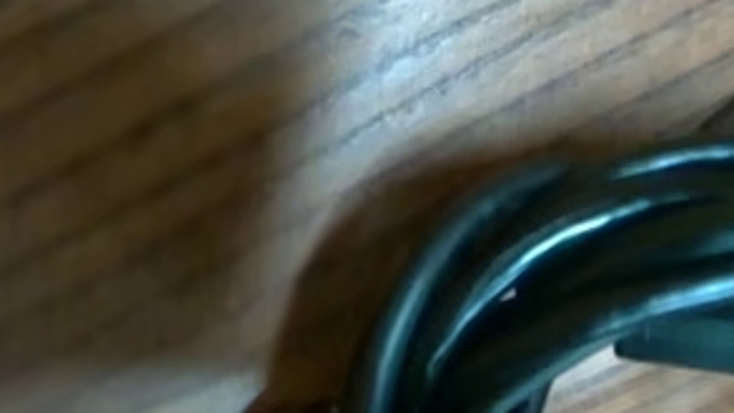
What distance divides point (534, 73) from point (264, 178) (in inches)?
1.45

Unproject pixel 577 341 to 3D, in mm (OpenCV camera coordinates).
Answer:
(24, 15, 92)

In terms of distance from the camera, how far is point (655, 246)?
9.3 centimetres

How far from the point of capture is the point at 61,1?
0.297 feet

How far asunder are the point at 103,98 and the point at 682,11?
7.4 cm

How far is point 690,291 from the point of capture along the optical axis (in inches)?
3.54

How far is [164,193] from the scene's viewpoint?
0.099m

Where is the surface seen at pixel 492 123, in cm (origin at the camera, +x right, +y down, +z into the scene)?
(1.6, -1.1, 10.5)

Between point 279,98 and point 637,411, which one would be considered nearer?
point 279,98

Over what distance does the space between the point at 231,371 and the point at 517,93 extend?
2.05 inches

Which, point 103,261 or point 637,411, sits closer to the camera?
point 103,261

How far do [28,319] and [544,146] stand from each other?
0.068 meters

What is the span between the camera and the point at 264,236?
0.104 m

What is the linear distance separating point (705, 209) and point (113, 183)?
70 millimetres

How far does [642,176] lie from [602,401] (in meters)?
0.041

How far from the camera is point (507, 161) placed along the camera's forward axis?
0.350ft

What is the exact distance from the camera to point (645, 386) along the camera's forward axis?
123 mm

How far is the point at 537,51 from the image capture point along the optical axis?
0.338ft

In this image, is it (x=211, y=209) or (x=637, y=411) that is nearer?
(x=211, y=209)

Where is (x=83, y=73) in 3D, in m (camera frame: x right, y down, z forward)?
(-0.032, -0.015, 0.093)

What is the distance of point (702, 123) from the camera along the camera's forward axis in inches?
4.36
